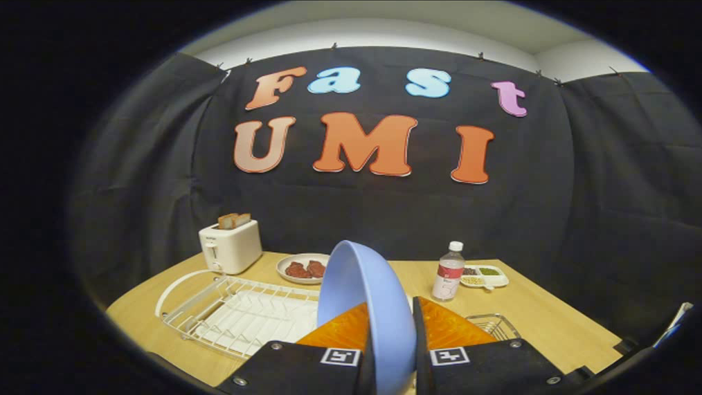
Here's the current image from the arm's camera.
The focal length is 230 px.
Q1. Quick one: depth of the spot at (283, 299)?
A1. 471 mm.

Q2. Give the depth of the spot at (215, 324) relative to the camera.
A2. 337 mm.

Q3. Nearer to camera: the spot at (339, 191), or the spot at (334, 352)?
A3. The spot at (334, 352).

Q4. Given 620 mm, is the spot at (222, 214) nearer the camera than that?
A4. No.

